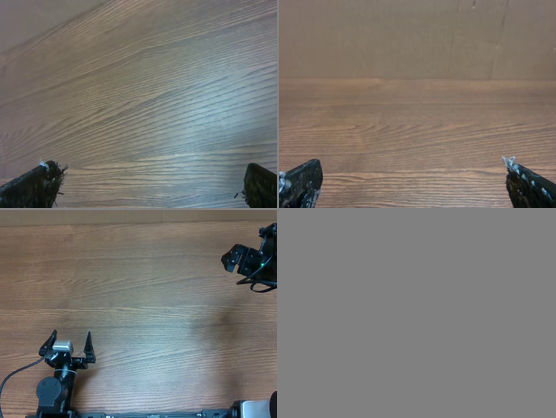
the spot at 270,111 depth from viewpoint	0.28 meters
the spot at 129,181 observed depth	0.38 meters
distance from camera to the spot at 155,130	0.36 meters
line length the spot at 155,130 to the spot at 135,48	0.18 meters
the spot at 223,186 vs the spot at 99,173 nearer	the spot at 223,186
